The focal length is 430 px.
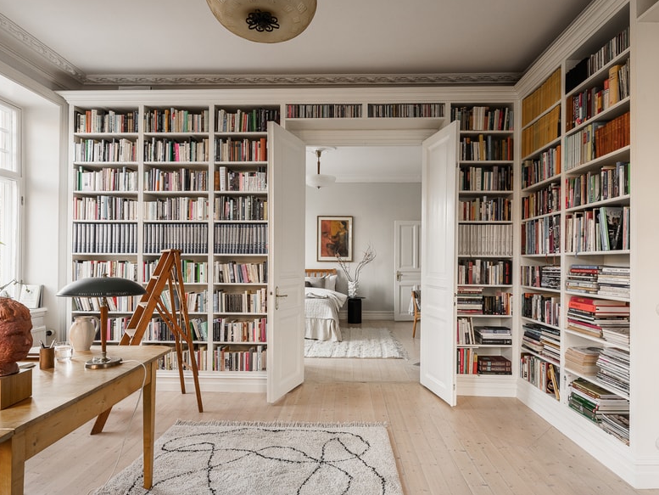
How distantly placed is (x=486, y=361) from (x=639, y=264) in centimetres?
191

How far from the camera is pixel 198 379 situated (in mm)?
4041

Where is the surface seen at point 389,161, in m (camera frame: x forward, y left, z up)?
(7.54, -1.05, 1.48)

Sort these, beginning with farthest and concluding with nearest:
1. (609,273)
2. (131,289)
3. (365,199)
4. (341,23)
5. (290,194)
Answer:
1. (365,199)
2. (290,194)
3. (341,23)
4. (609,273)
5. (131,289)

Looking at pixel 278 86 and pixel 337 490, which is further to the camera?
pixel 278 86

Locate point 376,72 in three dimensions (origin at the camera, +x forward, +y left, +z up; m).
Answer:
(4.16, -0.45, 1.65)

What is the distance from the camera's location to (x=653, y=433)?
235 cm

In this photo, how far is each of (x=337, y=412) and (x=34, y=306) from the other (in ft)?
9.89

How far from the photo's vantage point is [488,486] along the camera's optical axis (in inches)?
92.5

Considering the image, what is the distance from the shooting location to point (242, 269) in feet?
13.9

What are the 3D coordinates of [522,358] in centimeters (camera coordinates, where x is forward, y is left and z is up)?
(387, -175, -101)

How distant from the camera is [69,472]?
8.33 ft

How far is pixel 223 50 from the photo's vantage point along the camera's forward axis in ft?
12.4

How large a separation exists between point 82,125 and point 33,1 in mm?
1316

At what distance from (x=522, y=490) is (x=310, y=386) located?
230cm

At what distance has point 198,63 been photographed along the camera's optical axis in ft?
13.3

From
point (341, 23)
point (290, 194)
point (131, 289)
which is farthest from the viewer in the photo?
point (290, 194)

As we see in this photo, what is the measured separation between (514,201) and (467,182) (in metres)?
0.45

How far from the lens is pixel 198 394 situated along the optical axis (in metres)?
3.53

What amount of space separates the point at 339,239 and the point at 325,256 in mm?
467

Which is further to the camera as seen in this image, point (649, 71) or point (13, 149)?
point (13, 149)

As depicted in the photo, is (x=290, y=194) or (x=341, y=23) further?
(x=290, y=194)

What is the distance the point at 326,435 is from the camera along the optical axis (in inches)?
117
